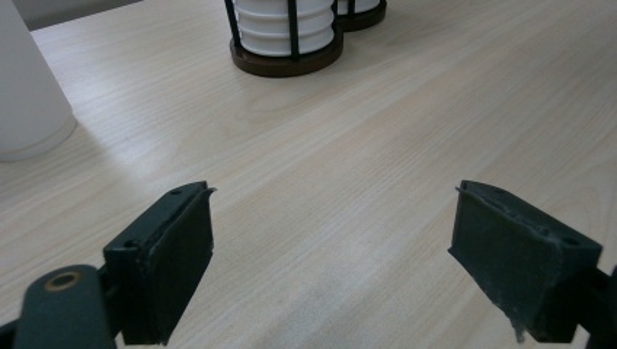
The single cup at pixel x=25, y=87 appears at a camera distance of 0.196 meters.
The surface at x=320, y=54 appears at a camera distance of 0.270 meters.
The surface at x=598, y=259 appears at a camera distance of 0.062 meters.
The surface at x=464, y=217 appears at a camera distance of 0.092 meters.
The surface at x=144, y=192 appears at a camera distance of 0.187 meters.
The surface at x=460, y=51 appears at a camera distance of 0.289 meters.
